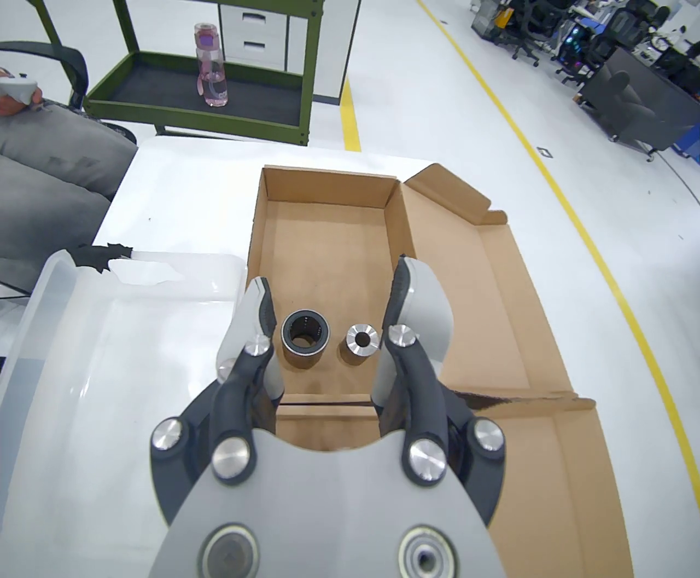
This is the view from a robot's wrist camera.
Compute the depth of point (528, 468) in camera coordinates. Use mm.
Point (528, 468) sits about 280mm away.
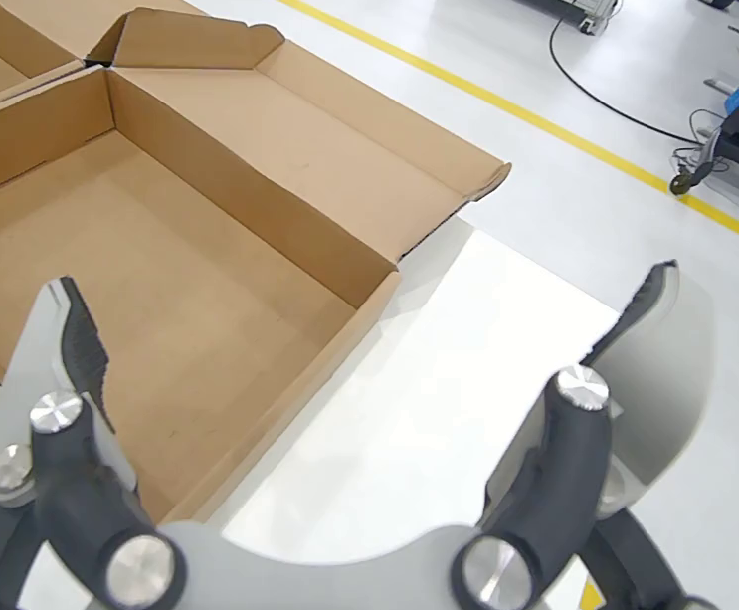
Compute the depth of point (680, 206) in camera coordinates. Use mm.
Point (680, 206) sits about 1745mm away.
